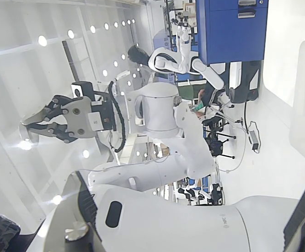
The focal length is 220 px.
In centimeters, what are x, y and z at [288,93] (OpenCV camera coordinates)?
(37.5, -9.4, 57.3)

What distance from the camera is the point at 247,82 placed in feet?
7.45

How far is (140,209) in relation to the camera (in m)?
0.45

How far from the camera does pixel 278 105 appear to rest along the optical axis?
6.617 ft

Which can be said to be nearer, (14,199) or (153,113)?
(153,113)

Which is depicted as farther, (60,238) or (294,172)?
(294,172)

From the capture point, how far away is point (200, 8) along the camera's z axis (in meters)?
1.54

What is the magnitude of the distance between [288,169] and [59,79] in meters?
5.22

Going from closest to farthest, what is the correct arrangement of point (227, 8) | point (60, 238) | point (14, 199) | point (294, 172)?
point (60, 238)
point (227, 8)
point (294, 172)
point (14, 199)

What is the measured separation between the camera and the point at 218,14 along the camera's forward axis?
53.24 inches

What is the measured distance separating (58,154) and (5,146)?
1.19 meters

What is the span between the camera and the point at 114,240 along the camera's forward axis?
0.38 m

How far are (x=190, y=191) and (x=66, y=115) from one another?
332.9cm

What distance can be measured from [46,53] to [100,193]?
18.251ft

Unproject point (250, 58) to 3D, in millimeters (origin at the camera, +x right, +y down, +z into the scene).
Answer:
(646, -440, 1419)

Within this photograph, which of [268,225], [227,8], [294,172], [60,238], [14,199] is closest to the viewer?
[60,238]

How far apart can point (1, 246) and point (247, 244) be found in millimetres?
495

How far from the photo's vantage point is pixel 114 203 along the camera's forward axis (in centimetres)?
45.4

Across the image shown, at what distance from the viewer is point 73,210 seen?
95 millimetres

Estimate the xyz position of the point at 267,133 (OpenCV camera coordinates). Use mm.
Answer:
(1266, 68, 2256)

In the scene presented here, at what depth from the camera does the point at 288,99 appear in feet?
1.88

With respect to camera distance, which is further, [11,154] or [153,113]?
[11,154]

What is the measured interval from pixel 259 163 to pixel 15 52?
4720mm
